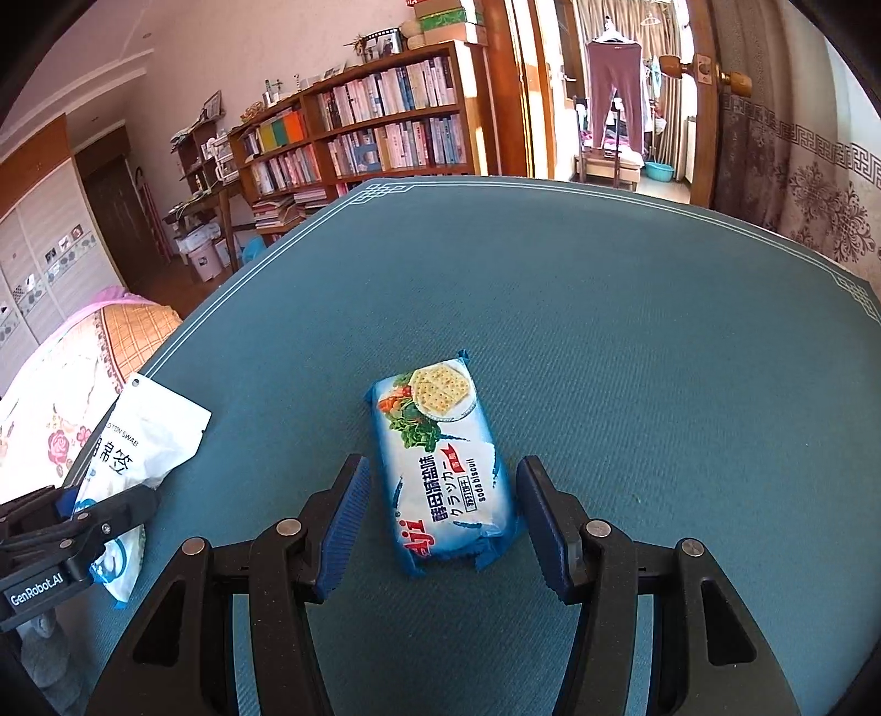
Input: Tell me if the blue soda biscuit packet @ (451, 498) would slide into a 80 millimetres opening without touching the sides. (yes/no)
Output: yes
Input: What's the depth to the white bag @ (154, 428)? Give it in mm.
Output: It's about 151 millimetres away.
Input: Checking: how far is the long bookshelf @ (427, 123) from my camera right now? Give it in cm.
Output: 107.0 centimetres or so.
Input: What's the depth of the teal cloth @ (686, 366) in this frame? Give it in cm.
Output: Close to 14.7 centimetres.
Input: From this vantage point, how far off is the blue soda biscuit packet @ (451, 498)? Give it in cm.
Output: Somewhere near 10.8 centimetres.
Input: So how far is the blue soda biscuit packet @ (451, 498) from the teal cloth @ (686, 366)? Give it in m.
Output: Roughly 0.142 metres in a straight line.
